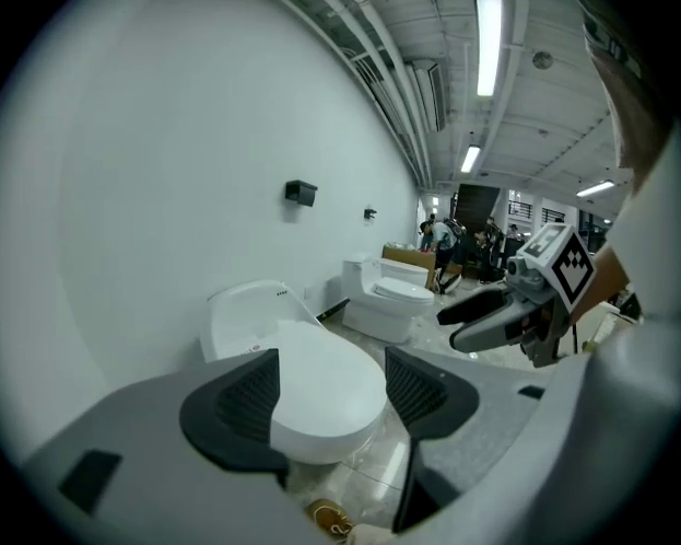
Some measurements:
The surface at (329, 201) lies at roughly 4 feet from the camera.
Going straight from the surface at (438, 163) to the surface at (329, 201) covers 13 feet.
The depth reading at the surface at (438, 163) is 11 feet.
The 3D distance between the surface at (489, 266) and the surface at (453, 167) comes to 9 feet.
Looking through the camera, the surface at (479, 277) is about 12 feet away.
